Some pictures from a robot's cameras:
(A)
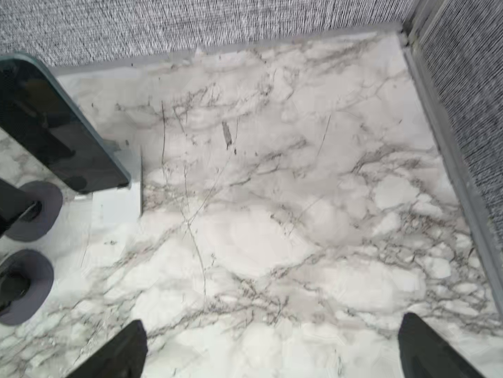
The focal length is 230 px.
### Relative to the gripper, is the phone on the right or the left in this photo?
left

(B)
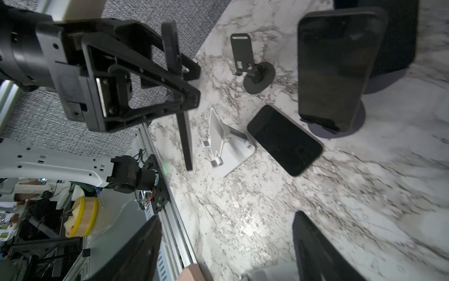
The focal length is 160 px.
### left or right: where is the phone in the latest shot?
right

